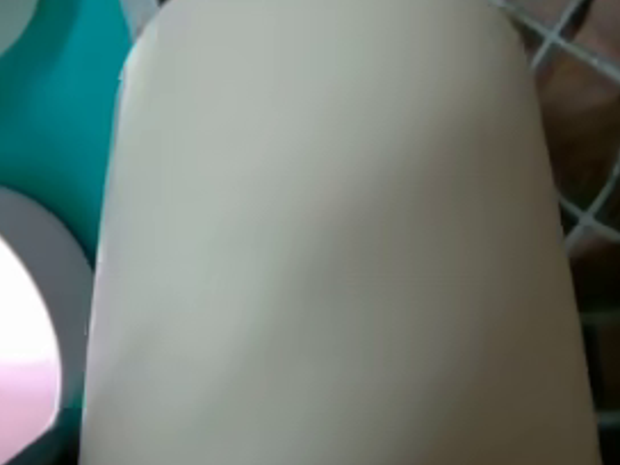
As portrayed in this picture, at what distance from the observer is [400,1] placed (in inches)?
3.80

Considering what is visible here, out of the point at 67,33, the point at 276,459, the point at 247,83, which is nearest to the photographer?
the point at 276,459

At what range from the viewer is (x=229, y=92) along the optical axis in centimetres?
9.0

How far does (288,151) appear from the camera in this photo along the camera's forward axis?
0.274 feet

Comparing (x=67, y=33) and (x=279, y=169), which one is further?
(x=67, y=33)

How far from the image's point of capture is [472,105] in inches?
3.63

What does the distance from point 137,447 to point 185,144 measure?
3.5 centimetres

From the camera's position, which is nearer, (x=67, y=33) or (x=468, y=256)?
(x=468, y=256)

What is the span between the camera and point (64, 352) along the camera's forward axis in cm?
27.5

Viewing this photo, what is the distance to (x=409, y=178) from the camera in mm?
82

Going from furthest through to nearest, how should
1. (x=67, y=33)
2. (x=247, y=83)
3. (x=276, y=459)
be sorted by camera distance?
1. (x=67, y=33)
2. (x=247, y=83)
3. (x=276, y=459)

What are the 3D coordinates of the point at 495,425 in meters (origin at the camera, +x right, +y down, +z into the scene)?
(0.018, 0.019, 0.073)

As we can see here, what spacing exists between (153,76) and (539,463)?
67mm

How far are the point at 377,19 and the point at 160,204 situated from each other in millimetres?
36

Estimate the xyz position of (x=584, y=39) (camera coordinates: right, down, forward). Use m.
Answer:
(0.086, -0.060, 0.226)

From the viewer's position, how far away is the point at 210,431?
72 mm

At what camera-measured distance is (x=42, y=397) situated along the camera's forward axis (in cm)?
32.1

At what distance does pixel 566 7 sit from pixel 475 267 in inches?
6.88

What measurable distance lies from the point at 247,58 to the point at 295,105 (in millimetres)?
11

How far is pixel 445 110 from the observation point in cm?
8.9

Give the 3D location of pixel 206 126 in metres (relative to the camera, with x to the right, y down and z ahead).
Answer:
(-0.012, -0.013, 0.089)

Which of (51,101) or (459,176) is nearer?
(459,176)

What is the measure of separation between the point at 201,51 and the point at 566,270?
0.06 m
